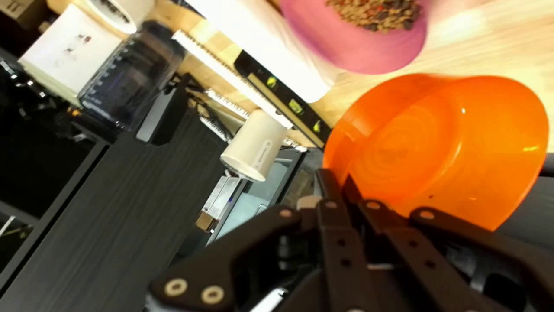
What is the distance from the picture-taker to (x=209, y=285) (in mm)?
84

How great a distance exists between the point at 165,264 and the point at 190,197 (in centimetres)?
24.6

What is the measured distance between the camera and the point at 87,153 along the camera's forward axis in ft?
3.900

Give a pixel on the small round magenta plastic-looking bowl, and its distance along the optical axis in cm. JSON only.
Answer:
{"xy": [359, 50], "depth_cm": 30.3}

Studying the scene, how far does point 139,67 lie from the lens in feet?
1.670

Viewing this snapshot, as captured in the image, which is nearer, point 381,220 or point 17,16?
point 381,220

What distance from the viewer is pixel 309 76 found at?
36.2 cm

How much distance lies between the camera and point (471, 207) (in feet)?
0.639

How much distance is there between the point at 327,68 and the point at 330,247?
0.306 meters

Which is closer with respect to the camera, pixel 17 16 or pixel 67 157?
pixel 17 16

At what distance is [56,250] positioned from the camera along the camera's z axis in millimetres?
1017

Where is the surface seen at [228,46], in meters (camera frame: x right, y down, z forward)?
(-0.075, -0.167, 0.482)

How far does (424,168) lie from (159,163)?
104.5 centimetres

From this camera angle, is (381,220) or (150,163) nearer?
(381,220)

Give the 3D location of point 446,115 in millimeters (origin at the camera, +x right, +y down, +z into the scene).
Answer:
(102, -25, 193)

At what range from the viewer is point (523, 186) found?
176 mm

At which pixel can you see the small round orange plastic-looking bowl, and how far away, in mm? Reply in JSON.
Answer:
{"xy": [450, 143], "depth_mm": 201}

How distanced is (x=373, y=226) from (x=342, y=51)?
0.238 m

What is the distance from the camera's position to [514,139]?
177 mm
